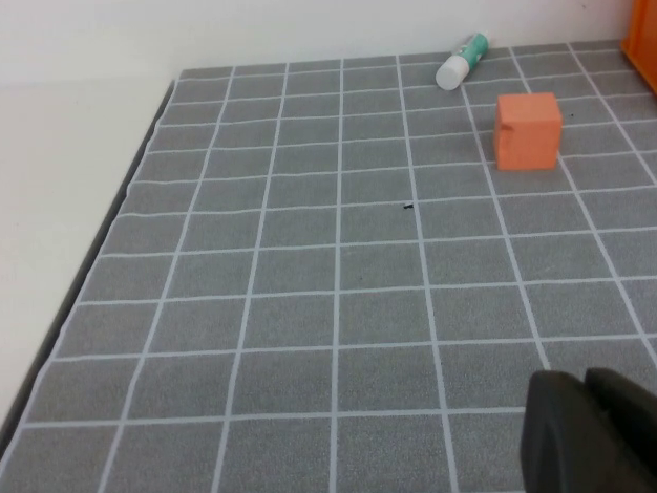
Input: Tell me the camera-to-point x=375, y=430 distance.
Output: 25.2 cm
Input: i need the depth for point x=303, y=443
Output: 25.0 cm
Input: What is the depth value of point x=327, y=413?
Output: 26.0 cm
